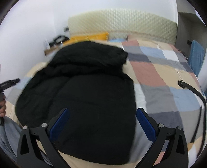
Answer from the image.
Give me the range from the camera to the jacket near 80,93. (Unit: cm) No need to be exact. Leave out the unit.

26

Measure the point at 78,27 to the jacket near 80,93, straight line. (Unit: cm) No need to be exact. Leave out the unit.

127

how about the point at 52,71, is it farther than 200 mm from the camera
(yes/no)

Yes

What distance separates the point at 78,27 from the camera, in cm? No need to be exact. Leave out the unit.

101

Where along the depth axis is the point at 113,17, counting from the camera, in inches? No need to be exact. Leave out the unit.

32

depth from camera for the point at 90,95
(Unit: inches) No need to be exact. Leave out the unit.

10

